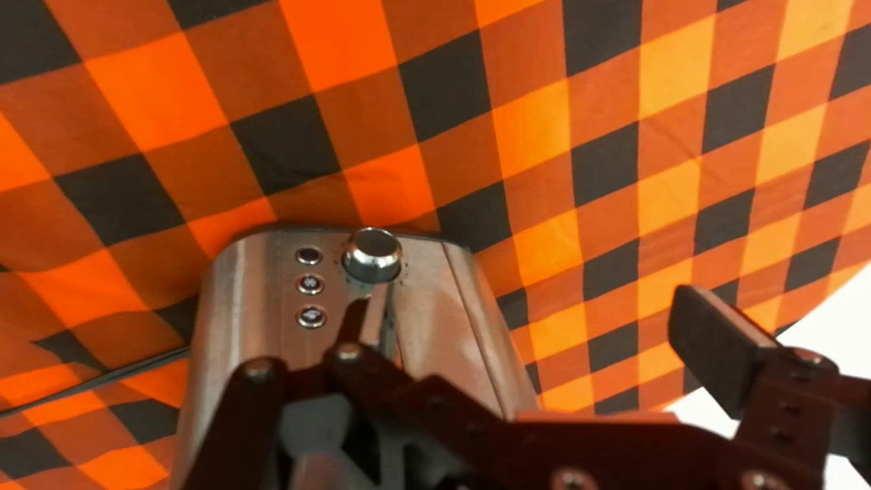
Measured from the camera, the round knob is 0.22 m away.
